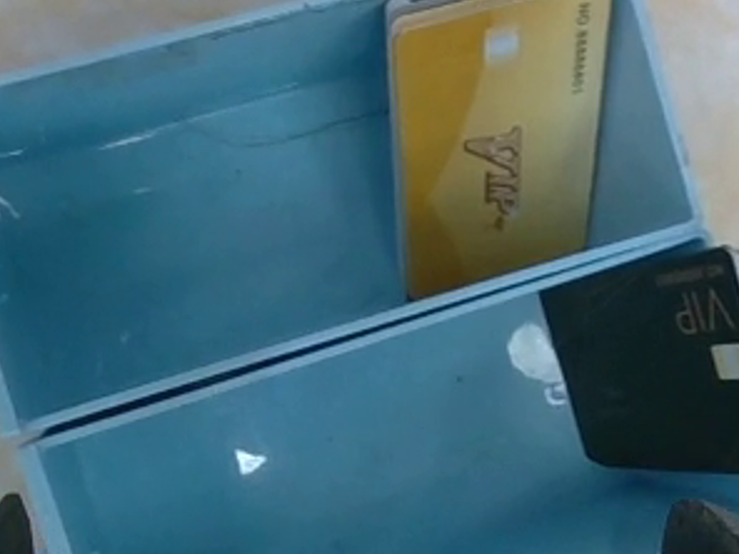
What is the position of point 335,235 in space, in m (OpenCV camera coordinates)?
(-0.010, -0.011, 0.312)

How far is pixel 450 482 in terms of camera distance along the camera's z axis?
31.4 centimetres

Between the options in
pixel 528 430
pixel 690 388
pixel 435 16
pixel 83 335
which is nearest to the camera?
pixel 435 16

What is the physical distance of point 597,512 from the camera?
0.307m

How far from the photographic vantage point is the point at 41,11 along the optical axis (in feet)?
0.992

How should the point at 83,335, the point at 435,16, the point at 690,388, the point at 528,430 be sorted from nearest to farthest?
the point at 435,16 → the point at 690,388 → the point at 83,335 → the point at 528,430

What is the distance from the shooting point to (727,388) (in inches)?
10.17

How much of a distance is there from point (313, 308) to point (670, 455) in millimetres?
107

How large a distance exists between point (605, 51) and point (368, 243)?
0.277ft

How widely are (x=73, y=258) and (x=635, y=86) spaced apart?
0.504ft

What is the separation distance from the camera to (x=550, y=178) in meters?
0.295

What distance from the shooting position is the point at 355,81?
315mm

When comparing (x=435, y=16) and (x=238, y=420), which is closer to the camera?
(x=435, y=16)

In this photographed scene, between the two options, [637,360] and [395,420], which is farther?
[395,420]

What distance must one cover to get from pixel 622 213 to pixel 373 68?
81mm

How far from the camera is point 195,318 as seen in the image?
0.302m

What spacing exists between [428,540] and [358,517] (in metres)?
0.022

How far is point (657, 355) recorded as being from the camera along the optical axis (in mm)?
280

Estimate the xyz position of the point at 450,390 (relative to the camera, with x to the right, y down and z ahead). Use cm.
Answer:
(2.4, 3.4, 31.6)

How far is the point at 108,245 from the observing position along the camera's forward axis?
299mm

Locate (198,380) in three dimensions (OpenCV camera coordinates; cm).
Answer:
(-3.8, 2.3, 23.5)

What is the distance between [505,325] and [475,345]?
11 millimetres

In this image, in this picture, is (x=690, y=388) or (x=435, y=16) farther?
(x=690, y=388)
